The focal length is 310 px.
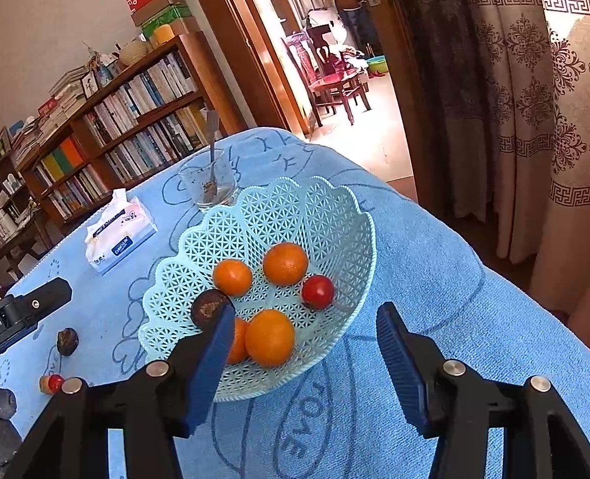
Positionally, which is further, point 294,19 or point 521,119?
point 294,19

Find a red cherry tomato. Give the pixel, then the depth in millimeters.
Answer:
(318, 290), 232 millimeters

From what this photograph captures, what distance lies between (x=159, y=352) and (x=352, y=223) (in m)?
0.192

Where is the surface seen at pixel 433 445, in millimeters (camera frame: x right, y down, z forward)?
(77, 117, 132)

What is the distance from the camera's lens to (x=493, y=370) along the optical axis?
143 mm

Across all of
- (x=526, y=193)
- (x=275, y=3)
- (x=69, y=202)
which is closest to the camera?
(x=526, y=193)

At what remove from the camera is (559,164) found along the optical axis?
0.427 metres

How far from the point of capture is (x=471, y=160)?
0.937 metres

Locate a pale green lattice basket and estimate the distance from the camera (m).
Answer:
[286,209], 0.306 m

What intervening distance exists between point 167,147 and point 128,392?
1532mm

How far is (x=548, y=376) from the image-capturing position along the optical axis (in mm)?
122

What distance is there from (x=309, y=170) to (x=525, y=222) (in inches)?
30.64

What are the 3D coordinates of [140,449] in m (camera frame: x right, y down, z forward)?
(-0.033, 0.045, 0.048)

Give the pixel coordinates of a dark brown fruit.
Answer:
(207, 306)

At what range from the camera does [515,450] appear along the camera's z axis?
4.7cm

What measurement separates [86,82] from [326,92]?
7.202 feet

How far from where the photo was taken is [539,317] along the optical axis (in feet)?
0.489

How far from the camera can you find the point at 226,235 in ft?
1.055

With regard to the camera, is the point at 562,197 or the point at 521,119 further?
the point at 521,119

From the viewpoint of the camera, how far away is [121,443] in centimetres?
20.5
